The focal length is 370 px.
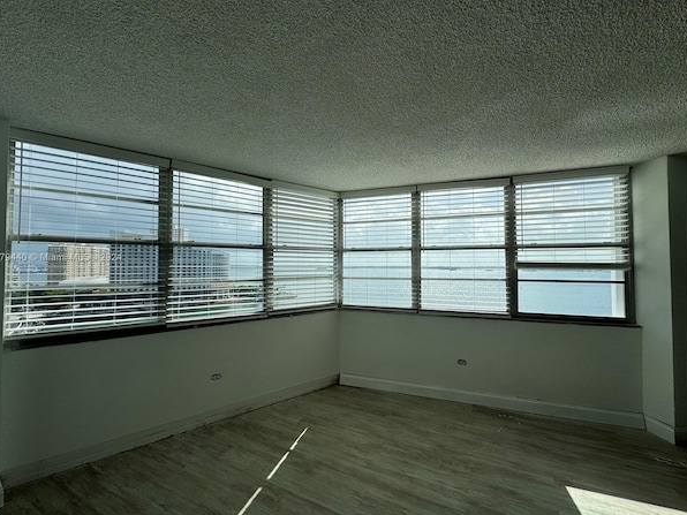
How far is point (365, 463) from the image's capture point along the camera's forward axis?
288 centimetres

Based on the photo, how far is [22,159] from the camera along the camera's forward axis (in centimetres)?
272

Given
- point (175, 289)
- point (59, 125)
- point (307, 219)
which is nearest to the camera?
point (59, 125)

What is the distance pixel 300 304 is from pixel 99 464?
246cm

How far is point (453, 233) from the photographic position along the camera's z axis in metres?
4.42

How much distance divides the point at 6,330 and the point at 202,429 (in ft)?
5.83

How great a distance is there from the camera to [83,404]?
2.87m

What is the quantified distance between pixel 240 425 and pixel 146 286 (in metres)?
1.60

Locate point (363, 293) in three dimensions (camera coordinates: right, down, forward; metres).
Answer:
(0.27, 0.48, 4.93)

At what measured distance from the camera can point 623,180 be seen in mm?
3750

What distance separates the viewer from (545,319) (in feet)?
12.9

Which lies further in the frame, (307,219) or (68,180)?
(307,219)

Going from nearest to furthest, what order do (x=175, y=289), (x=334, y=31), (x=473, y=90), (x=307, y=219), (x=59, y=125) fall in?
(x=334, y=31)
(x=473, y=90)
(x=59, y=125)
(x=175, y=289)
(x=307, y=219)

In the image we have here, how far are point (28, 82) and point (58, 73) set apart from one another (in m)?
0.25

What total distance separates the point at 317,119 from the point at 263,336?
8.40 ft

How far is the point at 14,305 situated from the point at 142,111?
1.71m

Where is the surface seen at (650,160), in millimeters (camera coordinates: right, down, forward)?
(2888, -910, 3467)

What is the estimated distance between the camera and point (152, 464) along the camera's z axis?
2.86 m

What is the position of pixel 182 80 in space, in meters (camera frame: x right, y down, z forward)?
(-0.86, -0.95, 1.97)

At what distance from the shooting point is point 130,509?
233 cm

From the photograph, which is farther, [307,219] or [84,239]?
[307,219]

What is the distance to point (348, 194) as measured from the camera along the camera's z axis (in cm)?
503

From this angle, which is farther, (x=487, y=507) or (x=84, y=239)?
(x=84, y=239)
